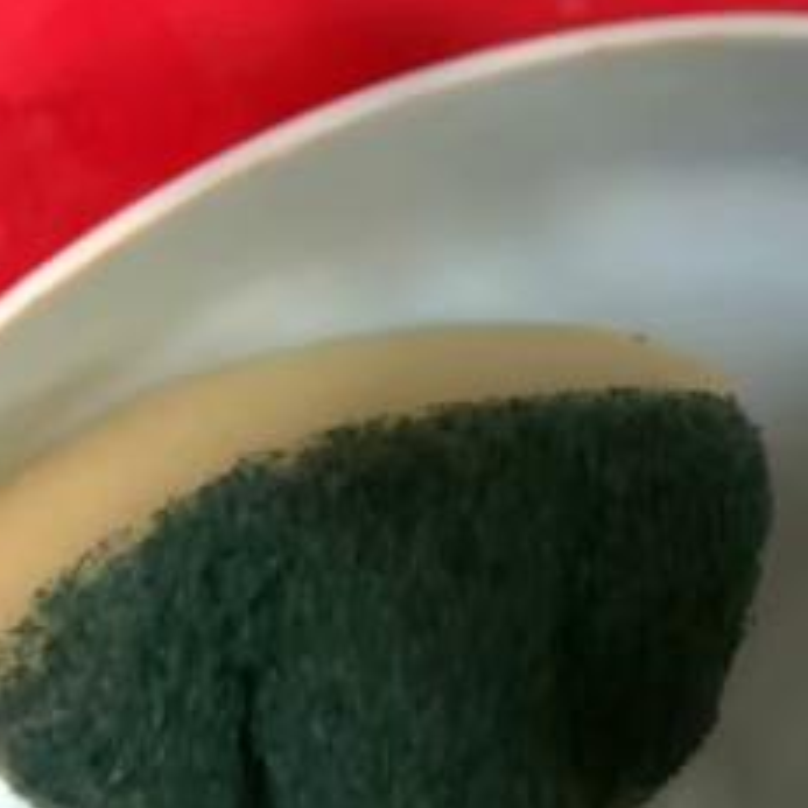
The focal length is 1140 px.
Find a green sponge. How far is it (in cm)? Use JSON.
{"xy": [348, 697], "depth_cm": 7.3}
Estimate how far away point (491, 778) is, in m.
0.07
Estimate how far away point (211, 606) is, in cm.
7.3
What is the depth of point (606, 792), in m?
0.08
